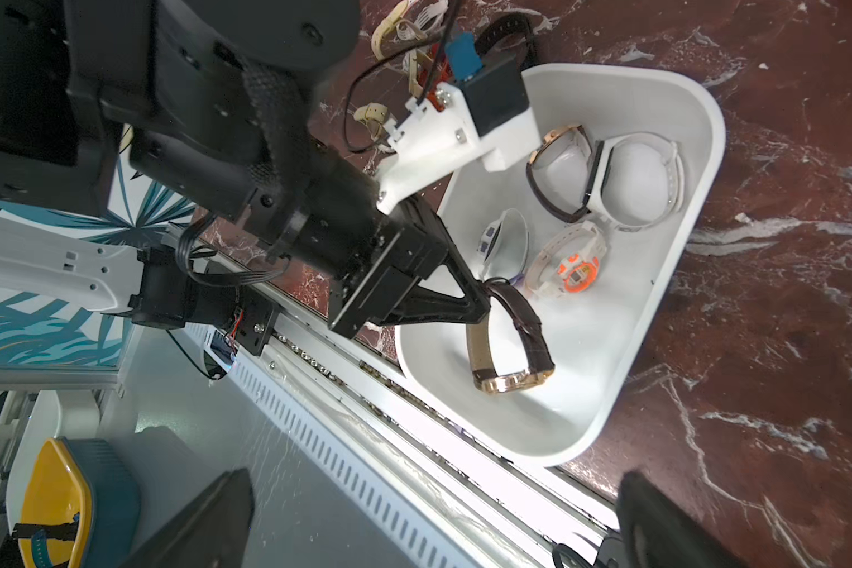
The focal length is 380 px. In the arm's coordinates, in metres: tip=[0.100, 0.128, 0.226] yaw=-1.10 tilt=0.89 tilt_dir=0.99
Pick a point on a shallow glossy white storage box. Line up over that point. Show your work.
Shallow glossy white storage box: pixel (628, 352)
Spot straight below the gripper: (584, 425)
Offset right in the picture ~ 0.038 m
Offset up in the picture ~ 0.042 m
Picture right, in the arm's axes = (cos(yaw), sin(yaw)) = (cos(-1.10), sin(-1.10)) = (0.454, -0.891)
Picture up, in the arm's axes = (-sin(yaw), cos(yaw)) = (0.891, 0.454)
Move = offset right * picture right + offset up * picture up = 0.038 * (0.454, -0.891) + 0.042 * (0.891, 0.454) = (0.055, -0.015) m
Target = tip + move = (0.100, 0.128) + (0.055, -0.015) = (0.155, 0.113) m
Distance to move = sqrt(0.055**2 + (-0.015)**2) = 0.057 m
Already lined up (within 0.02 m)? 0.057 >= 0.02, so no
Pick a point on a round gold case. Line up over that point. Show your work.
Round gold case: pixel (518, 382)
Spot straight below the gripper: (584, 425)
Offset right in the picture ~ -0.022 m
Offset up in the picture ~ 0.027 m
Picture right, in the arm's axes = (cos(yaw), sin(yaw)) = (cos(-1.10), sin(-1.10)) = (0.454, -0.891)
Picture up, in the arm's axes = (-sin(yaw), cos(yaw)) = (0.891, 0.454)
Move = offset right * picture right + offset up * picture up = -0.022 * (0.454, -0.891) + 0.027 * (0.891, 0.454) = (0.014, 0.032) m
Target = tip + move = (0.100, 0.128) + (0.014, 0.032) = (0.114, 0.160) m
Distance to move = sqrt(0.014**2 + 0.032**2) = 0.035 m
Already lined up (within 0.02 m)? 0.035 >= 0.02, so no
